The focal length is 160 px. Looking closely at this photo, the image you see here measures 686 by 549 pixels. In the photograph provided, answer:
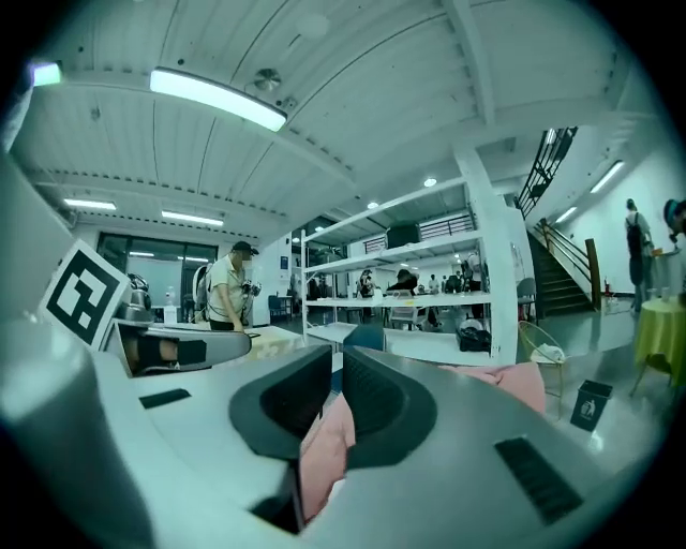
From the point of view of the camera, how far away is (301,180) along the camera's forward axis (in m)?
2.301

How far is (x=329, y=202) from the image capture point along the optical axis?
2734 mm

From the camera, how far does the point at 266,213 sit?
3162mm

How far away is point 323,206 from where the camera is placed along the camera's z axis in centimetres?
286.7

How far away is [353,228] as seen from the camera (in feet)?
5.878

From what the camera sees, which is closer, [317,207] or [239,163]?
[239,163]

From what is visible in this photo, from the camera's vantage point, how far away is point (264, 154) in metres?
1.681

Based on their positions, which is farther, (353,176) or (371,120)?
(353,176)

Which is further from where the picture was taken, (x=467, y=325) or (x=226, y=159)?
(x=226, y=159)

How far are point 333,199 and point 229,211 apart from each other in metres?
1.973

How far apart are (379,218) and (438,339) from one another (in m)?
1.272

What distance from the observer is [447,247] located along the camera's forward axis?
1.122 m

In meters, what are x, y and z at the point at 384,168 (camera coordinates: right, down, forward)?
(0.606, -1.387, 2.000)

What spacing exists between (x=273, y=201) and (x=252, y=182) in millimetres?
624

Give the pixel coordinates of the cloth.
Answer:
(322, 445)

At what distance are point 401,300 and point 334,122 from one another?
186.2 cm

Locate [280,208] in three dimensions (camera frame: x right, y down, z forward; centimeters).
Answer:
(-123.1, -123.0, 308.4)

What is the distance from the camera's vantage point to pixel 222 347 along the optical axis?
12.3cm
